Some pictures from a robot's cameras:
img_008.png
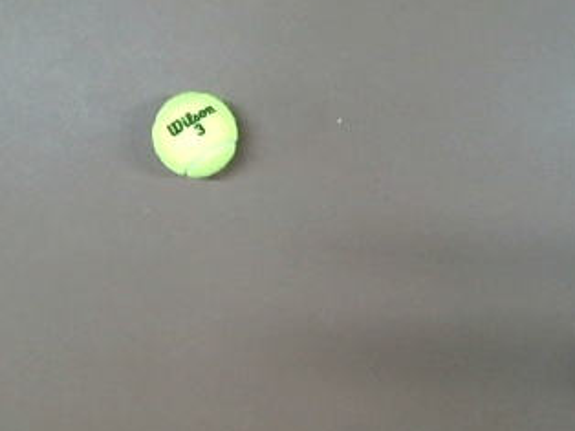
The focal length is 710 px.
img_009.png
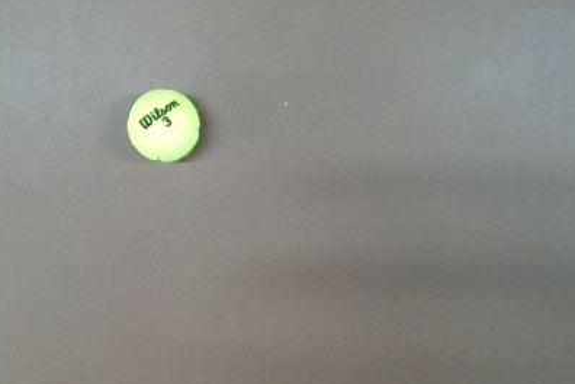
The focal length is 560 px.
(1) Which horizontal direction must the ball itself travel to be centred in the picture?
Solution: right
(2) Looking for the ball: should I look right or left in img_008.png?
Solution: left
